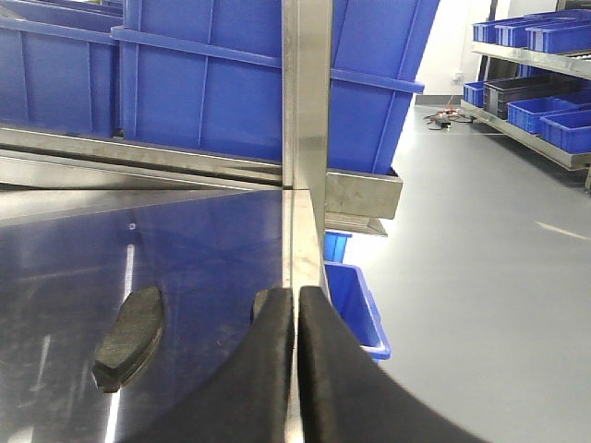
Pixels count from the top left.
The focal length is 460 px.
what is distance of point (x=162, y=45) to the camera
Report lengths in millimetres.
The depth is 634 mm.
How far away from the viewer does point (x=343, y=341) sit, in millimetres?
Somewhere near 92 mm.
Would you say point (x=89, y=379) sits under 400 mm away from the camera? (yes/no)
Yes.
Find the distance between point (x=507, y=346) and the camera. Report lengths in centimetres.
About 151.3 cm from the camera.
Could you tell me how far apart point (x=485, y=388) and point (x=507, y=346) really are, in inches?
Roughly 8.9 in in a straight line.
